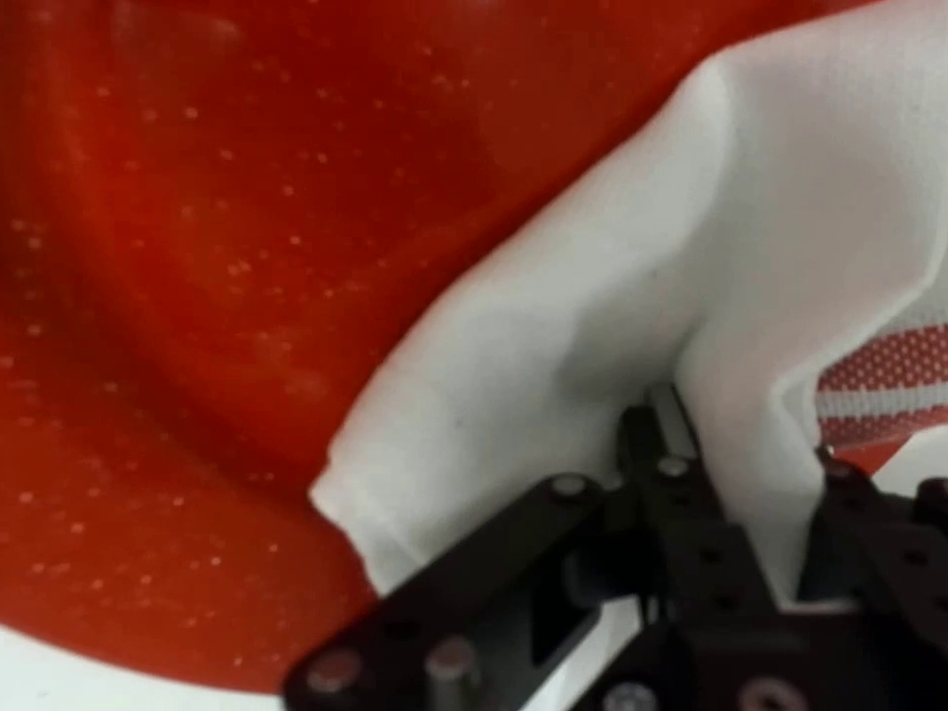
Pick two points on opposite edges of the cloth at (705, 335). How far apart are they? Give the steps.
Actual span ≈ 7.0 cm
Opposite edges: (575, 184), (820, 470)
Span in the image = √((820 - 575)² + (470 - 184)²) = 377 px
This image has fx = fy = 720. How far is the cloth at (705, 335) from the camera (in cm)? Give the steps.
Distance = focal length · actual span / span in the image = 720 · 7.0 / 377 = 13.4 cm
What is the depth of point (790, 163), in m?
0.142
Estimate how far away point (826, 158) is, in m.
0.140
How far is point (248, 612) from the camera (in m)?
0.148
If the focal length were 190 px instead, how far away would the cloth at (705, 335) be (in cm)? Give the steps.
Distance = focal length · actual span / span in the image = 190 · 7.0 / 377 = 3.5 cm
